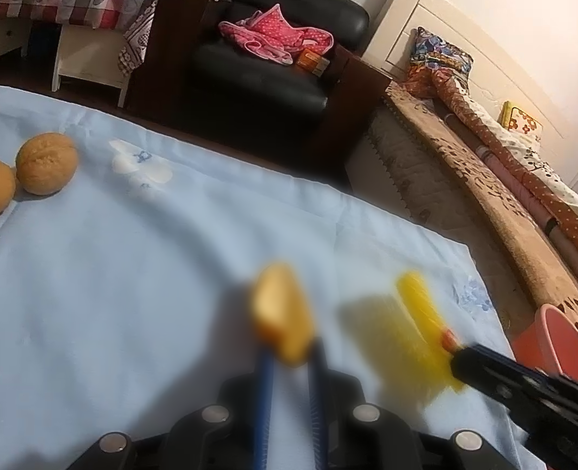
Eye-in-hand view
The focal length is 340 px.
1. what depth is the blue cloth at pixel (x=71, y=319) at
11.8 cm
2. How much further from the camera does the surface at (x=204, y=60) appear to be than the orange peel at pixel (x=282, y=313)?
91.7 cm
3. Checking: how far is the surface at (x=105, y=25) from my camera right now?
94.3 cm
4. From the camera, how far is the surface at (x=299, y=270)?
20.2 cm
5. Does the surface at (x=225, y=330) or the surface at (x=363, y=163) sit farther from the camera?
the surface at (x=363, y=163)
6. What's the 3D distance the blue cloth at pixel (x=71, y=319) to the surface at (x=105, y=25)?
131.7 cm
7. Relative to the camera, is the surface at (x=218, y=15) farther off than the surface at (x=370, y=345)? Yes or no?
yes
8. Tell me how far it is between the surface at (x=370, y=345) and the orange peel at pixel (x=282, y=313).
7.2 cm
